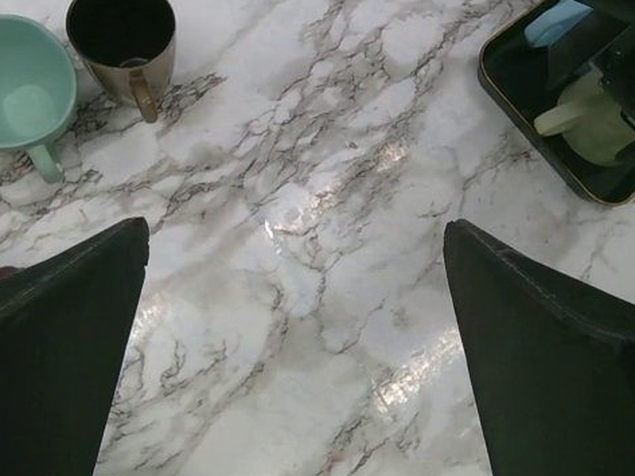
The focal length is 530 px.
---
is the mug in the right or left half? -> left
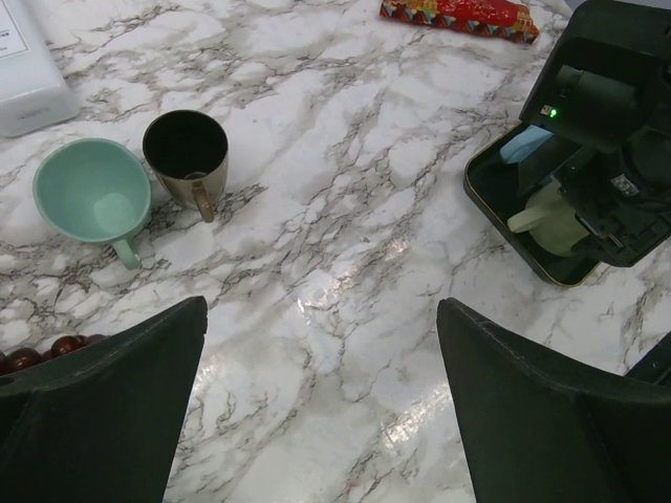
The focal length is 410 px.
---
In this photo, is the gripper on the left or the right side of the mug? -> right
